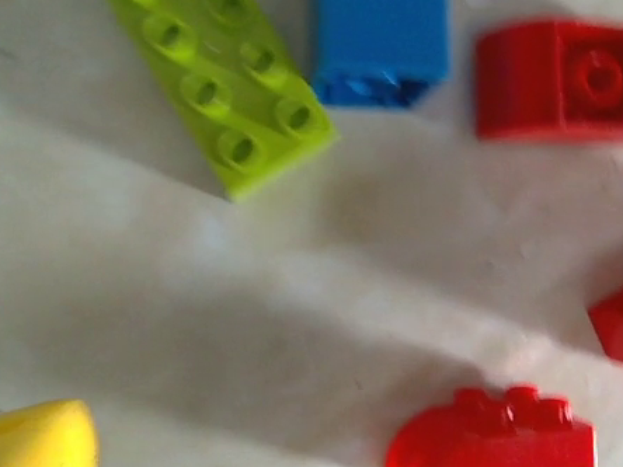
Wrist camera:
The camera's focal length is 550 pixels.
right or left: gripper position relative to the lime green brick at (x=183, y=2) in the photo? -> right
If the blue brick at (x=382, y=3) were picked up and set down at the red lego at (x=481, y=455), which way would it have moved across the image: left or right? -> right
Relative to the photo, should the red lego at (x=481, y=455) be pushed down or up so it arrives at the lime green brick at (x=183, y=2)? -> up
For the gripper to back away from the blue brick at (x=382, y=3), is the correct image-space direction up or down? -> down
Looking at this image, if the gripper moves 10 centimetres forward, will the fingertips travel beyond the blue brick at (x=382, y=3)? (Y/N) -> Y
